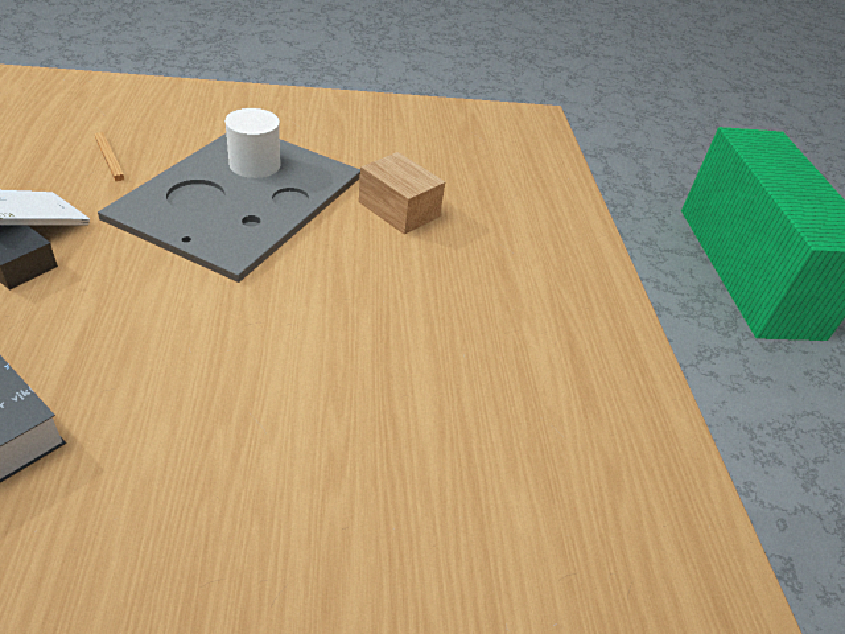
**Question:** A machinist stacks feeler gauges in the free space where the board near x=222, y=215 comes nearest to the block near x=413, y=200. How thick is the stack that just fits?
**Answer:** 2.1 centimetres

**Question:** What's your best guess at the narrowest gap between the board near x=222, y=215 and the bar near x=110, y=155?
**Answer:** 2.8 centimetres

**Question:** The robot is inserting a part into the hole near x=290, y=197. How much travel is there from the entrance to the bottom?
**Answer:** 0.4 centimetres

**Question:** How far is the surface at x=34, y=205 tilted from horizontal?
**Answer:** 27°

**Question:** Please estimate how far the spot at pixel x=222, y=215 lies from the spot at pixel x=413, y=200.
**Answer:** 17.7 centimetres

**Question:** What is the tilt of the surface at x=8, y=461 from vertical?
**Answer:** 0°

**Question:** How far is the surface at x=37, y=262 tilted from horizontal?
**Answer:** 90°

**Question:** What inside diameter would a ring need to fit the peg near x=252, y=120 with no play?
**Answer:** 5.1 centimetres

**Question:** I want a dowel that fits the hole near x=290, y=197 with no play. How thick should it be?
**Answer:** 3.5 centimetres

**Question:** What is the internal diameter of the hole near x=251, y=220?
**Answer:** 1.7 centimetres

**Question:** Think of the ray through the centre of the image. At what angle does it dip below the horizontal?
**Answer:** 43°

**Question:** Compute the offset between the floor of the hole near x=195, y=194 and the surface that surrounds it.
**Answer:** 0.5 centimetres

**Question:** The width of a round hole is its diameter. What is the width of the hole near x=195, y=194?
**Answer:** 5.3 centimetres

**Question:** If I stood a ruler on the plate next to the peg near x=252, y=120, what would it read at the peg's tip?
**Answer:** 4.8 centimetres

